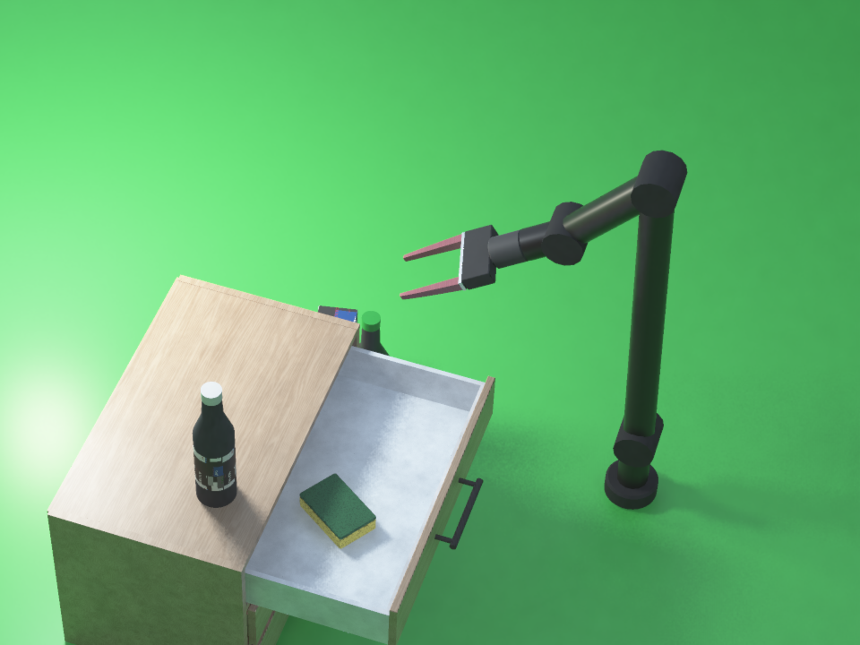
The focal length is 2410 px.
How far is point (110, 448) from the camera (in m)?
3.574
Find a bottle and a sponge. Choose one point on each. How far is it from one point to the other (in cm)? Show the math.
Bottle: pixel (214, 451), depth ≈ 340.9 cm
Sponge: pixel (338, 511), depth ≈ 360.0 cm
Gap across the image ≈ 19.5 cm
Depth gap = 360.0 - 340.9 = 19.1 cm
Straight-line distance = √(gap across the image² + depth gap²) = √(19.5² + 19.1²) = 27.3 cm
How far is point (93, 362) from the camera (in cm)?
411.0
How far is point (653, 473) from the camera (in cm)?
394.6
